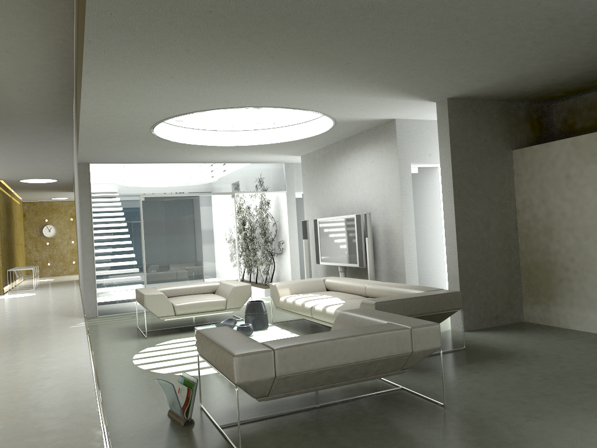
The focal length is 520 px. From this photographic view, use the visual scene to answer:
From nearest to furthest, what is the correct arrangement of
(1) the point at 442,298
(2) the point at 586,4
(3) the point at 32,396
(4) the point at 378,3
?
(4) the point at 378,3 < (2) the point at 586,4 < (3) the point at 32,396 < (1) the point at 442,298

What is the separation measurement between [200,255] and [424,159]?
15.5ft

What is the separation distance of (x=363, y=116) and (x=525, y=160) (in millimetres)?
2040

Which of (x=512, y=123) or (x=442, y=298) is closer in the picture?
(x=442, y=298)

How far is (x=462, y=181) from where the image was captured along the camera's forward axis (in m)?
6.02

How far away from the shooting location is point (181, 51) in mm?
3974

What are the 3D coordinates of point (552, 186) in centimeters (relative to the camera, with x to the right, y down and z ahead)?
(287, -42, 584)

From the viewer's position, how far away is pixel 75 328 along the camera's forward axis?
311 inches

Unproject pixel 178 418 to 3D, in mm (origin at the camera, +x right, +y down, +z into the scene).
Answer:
(-826, 1340, 3563)

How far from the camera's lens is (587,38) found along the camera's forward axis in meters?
4.26

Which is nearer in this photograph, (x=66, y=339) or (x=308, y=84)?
(x=308, y=84)

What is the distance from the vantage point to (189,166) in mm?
9795

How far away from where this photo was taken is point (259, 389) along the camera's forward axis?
3.09 metres

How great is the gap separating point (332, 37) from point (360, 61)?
67 centimetres

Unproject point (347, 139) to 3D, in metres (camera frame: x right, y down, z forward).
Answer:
(0.78, -1.34, 8.14)

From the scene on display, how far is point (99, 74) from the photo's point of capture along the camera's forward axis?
4416 mm

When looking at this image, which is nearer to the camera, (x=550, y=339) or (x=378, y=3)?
(x=378, y=3)

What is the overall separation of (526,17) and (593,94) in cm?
304

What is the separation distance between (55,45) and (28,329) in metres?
4.79

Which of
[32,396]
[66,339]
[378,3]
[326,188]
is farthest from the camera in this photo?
[326,188]

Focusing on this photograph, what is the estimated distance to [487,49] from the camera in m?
4.37

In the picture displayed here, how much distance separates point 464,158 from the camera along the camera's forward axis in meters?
6.05

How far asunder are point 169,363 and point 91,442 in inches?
78.9
